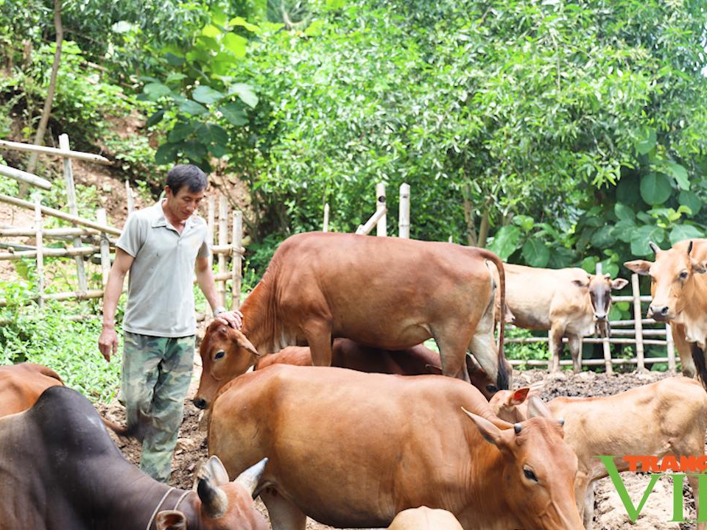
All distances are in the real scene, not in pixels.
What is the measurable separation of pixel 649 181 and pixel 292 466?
1086 centimetres

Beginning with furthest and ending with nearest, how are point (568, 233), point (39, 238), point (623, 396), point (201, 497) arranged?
point (568, 233), point (39, 238), point (623, 396), point (201, 497)

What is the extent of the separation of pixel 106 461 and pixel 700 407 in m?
3.77

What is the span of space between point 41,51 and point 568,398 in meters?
12.2

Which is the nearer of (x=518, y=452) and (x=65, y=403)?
(x=65, y=403)

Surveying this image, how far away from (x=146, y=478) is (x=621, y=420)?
132 inches

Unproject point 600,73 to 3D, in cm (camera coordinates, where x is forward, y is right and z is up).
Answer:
(1249, 349, 270)

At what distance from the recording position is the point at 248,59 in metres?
15.7

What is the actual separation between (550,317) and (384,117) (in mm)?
3989

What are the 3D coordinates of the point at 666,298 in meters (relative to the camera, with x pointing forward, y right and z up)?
(8.44, 2.97, -0.32)

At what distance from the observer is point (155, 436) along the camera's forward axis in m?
5.56

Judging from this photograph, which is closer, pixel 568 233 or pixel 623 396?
pixel 623 396

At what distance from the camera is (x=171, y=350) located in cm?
559

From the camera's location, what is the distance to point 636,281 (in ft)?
42.6

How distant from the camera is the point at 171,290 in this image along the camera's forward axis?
549 cm

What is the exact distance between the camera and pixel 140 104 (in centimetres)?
1695

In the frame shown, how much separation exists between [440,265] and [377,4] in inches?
398

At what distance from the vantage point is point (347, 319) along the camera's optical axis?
20.0 ft

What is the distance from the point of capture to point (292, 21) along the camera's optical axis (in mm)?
22964

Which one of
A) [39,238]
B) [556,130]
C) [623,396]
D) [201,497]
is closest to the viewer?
[201,497]

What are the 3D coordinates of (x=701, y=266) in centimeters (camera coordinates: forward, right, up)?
(859, 336, -1)

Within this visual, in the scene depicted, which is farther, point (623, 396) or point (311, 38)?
point (311, 38)

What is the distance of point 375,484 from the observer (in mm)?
4676
